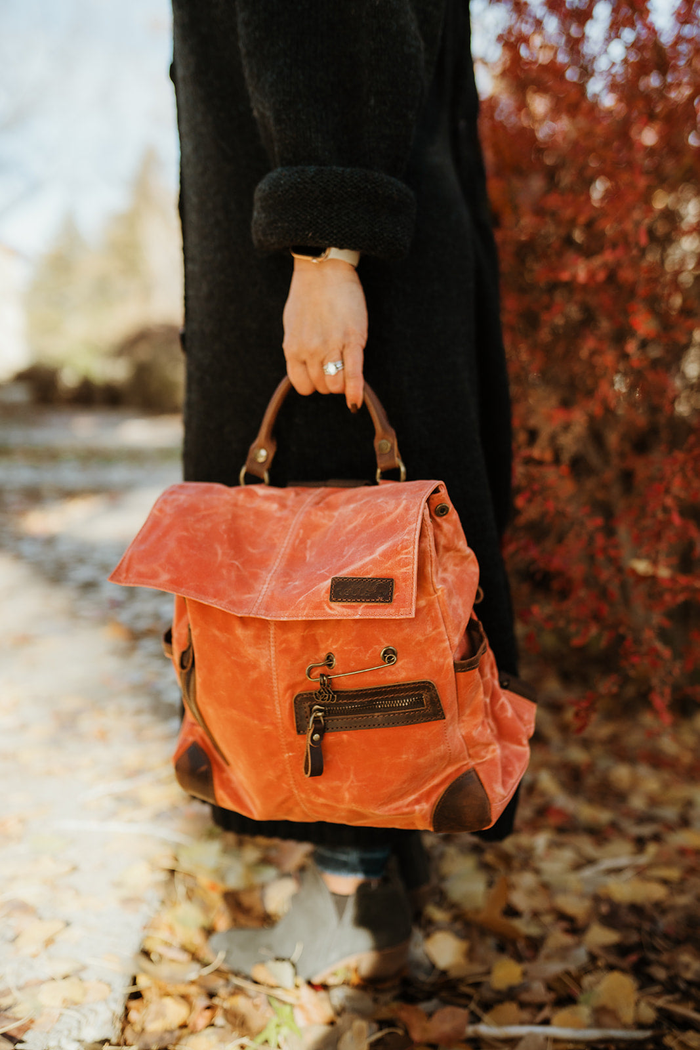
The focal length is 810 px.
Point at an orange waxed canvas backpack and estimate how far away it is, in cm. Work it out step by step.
Pixel: (330, 650)
Edge pixels: (195, 483), (479, 827)
Size in the image = sqrt((479 - 195)^2 + (827 - 483)^2) = 446 px
Real size ≈ 40.3 cm
Distance from the camera = focal length * real size / size in the image = 810 * 40.3 / 446 = 73.2 cm
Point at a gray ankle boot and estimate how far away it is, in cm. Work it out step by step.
Pixel: (329, 932)
Edge pixels: (213, 949), (409, 920)
Size in the image = sqrt((409 - 213)^2 + (949 - 920)^2) = 198 px
Real size ≈ 22.0 cm
Distance from the camera = focal length * real size / size in the image = 810 * 22.0 / 198 = 90.0 cm
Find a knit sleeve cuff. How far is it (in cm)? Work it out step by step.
Pixel: (334, 210)
Edge pixels: (254, 206), (414, 216)
Size in the image = sqrt((414 - 254)^2 + (216 - 206)^2) = 160 px
Real size ≈ 14.1 cm
Distance from the camera = focal length * real size / size in the image = 810 * 14.1 / 160 = 71.4 cm
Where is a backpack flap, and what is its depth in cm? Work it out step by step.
Pixel: (288, 550)
Edge pixels: (128, 550), (472, 556)
Size in the image = sqrt((472 - 128)^2 + (556 - 550)^2) = 344 px
Real size ≈ 31.5 cm
Distance from the camera = focal length * real size / size in the image = 810 * 31.5 / 344 = 74.2 cm
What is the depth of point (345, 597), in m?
0.690
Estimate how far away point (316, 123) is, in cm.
71.3
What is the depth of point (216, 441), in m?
0.881
